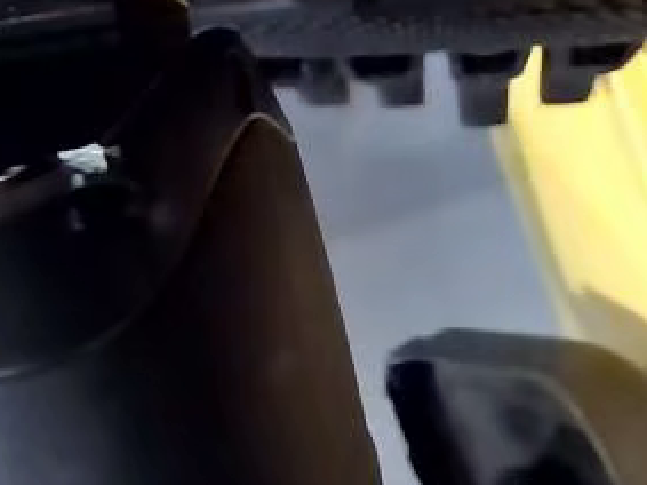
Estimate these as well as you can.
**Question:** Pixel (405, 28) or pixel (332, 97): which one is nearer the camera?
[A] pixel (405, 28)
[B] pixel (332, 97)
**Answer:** A

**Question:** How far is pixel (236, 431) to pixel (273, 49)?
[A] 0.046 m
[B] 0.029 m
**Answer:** A

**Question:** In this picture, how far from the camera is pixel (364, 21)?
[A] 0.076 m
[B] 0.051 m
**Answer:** A

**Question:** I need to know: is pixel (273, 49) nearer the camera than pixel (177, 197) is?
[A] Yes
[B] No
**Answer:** B

